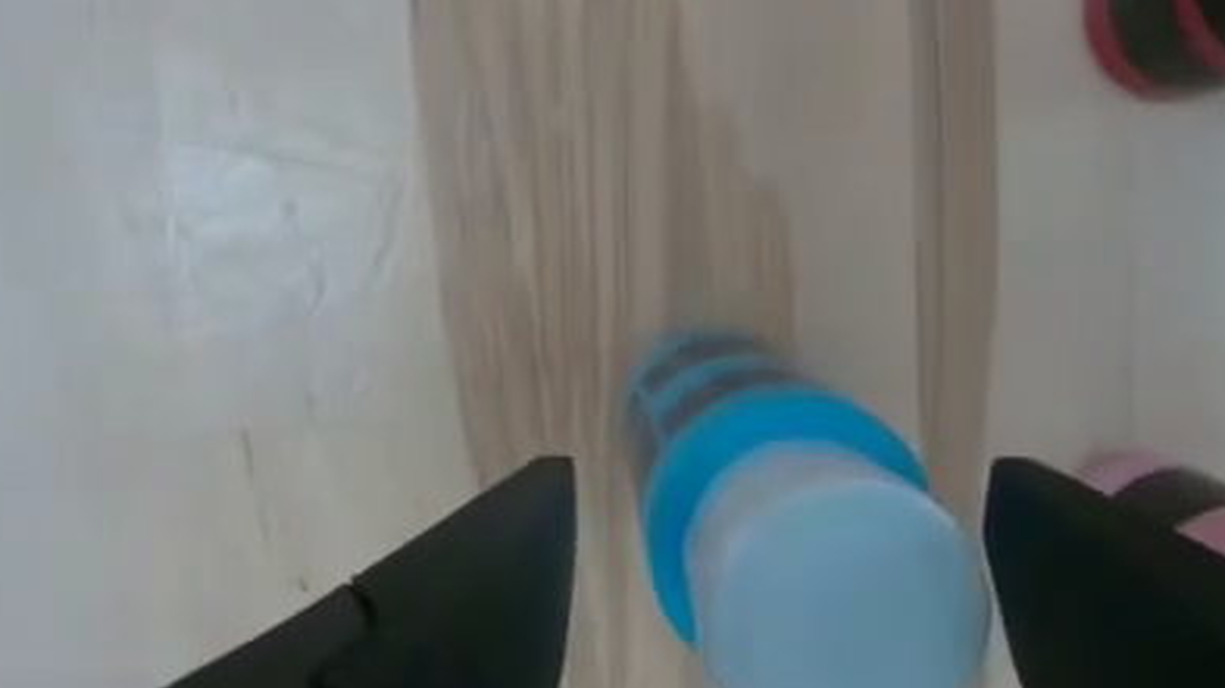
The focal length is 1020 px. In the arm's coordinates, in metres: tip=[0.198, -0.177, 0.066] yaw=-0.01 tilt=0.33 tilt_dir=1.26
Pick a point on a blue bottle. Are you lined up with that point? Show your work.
Blue bottle: pixel (779, 561)
Spot straight below the gripper: (803, 490)
Offset right in the picture ~ -0.006 m
Offset up in the picture ~ -0.003 m
Picture right, in the arm's axes = (cos(yaw), sin(yaw)) = (cos(-0.01), sin(-0.01)) = (1.000, -0.010)
Picture up, in the arm's axes = (-sin(yaw), cos(yaw)) = (0.010, 1.000)
Move = offset right * picture right + offset up * picture up = -0.006 * (1.000, -0.010) + (-0.003) * (0.010, 1.000) = (-0.006, -0.003) m
New position = tip + move = (0.198, -0.177) + (-0.006, -0.003) = (0.192, -0.180) m
Length of the move = sqrt((-0.006)**2 + (-0.003)**2) = 0.007 m
Lined up (within 0.02 m)? 0.007 < 0.02, so yes
